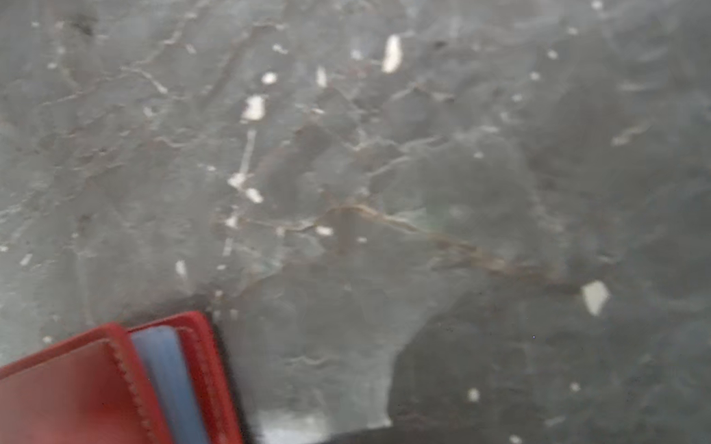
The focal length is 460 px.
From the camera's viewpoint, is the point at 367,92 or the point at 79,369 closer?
the point at 367,92

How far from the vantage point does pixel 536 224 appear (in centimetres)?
9.1

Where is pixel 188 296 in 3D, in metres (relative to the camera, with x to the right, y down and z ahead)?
(-0.046, 0.019, 0.133)

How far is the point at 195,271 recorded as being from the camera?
0.13 meters

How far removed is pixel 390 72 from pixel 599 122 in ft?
0.14

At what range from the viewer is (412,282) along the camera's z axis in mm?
104

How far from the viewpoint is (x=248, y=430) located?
13.0 centimetres

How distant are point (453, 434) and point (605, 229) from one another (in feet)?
0.18

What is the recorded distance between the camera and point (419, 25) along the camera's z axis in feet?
0.32

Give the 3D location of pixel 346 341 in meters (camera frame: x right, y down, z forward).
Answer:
(-0.002, 0.027, 0.113)

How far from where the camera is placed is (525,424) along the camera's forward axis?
98 mm

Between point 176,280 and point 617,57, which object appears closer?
point 617,57

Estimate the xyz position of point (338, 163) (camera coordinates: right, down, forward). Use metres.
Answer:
(-0.004, -0.013, 0.108)

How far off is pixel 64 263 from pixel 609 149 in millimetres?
158

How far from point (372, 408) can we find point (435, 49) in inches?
3.10

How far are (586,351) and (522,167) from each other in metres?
0.04

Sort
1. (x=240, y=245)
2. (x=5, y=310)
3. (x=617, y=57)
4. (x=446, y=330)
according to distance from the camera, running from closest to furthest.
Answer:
(x=617, y=57), (x=446, y=330), (x=240, y=245), (x=5, y=310)

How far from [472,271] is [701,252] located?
0.136ft

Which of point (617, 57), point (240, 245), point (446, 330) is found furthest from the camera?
point (240, 245)

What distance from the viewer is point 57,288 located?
0.512ft

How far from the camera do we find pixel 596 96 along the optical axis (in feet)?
0.28

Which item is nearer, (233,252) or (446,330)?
(446,330)

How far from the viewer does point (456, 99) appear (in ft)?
0.31
